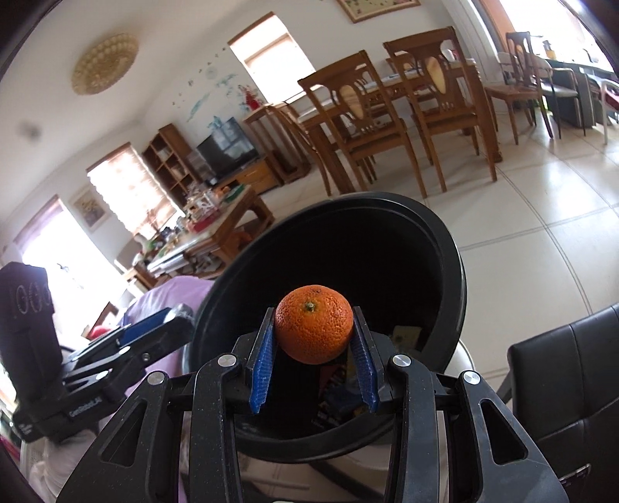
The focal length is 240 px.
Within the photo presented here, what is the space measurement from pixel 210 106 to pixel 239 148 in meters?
0.935

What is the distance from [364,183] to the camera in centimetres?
151.6

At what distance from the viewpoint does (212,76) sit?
8.491 ft

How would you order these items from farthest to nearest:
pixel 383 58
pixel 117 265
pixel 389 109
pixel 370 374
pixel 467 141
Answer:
pixel 117 265 > pixel 383 58 > pixel 467 141 > pixel 389 109 > pixel 370 374

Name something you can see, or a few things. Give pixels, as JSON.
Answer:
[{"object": "black chair", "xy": [569, 368]}]

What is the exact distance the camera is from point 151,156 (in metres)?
3.395

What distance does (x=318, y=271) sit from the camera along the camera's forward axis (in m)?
0.324

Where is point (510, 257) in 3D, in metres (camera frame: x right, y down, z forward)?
(0.901, -0.007, 0.799)

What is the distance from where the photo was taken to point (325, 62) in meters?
2.317

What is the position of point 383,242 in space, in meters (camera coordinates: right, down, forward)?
(0.084, -0.019, 0.264)

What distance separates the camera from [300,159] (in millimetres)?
3002

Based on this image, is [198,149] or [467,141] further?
[198,149]

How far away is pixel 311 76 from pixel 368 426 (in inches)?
54.30

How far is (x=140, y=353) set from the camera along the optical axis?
0.107 meters

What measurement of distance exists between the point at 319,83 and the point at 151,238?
332.3 cm

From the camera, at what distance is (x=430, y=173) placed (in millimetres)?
1559

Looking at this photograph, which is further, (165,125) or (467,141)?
(165,125)

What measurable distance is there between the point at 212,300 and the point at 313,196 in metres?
2.139
